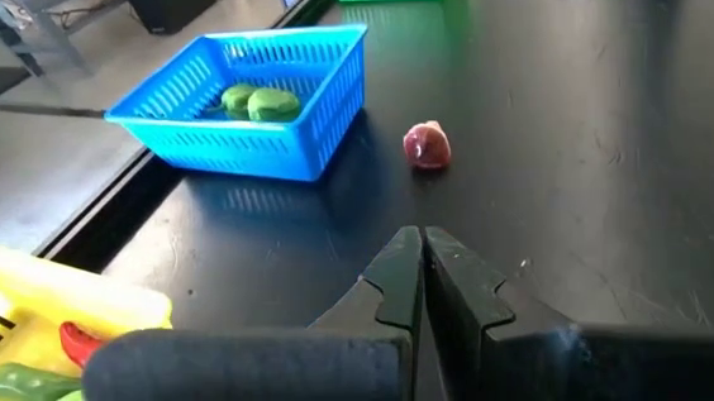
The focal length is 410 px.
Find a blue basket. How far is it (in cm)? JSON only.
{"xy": [304, 61], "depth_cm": 31.3}
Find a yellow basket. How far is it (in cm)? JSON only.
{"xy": [39, 294], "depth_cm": 19.0}
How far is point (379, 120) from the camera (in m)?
0.295
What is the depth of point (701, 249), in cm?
18.0
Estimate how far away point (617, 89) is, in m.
0.268
